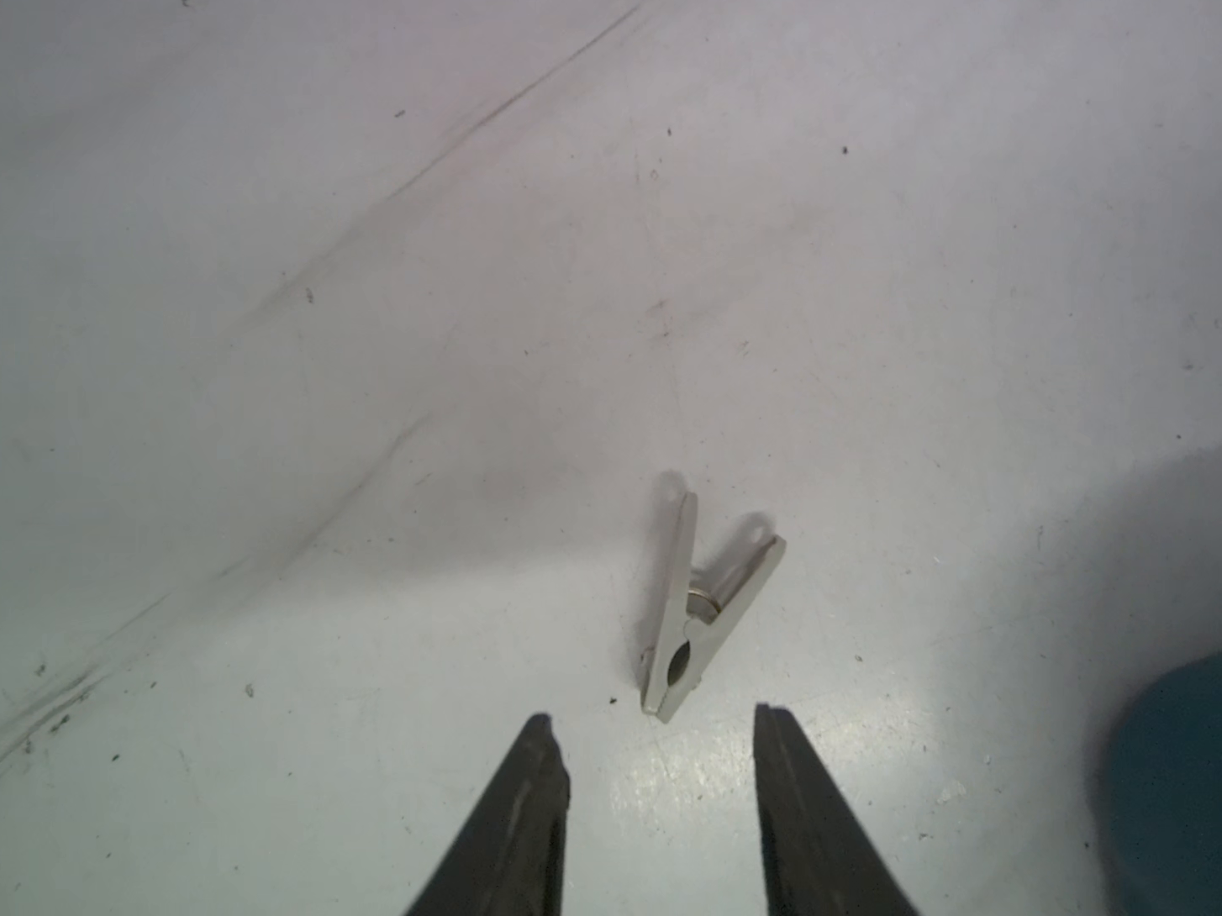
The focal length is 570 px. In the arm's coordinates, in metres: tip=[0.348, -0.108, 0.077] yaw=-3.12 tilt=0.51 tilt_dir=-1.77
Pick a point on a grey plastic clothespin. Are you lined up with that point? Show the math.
Grey plastic clothespin: at (696, 630)
Spot straight below the gripper: (612, 611)
Offset right in the picture ≈ 0.023 m
Offset up in the picture ≈ -0.003 m
Picture right, in the arm's axes = (cos(yaw), sin(yaw)) = (cos(-3.12), sin(-3.12)) = (-1.000, -0.022)
Picture up, in the arm's axes = (-sin(yaw), cos(yaw)) = (0.022, -1.000)
Move = offset right · picture right + offset up · picture up = 0.023 · (-1.000, -0.022) + (-0.003) · (0.022, -1.000) = (-0.023, 0.002) m
New position = tip + move = (0.348, -0.108) + (-0.023, 0.002) = (0.325, -0.106) m
Length of the move = √((-0.023)² + 0.002²) = 0.023 m
Lined up (within 0.02 m)? 0.023 ≥ 0.02, so no
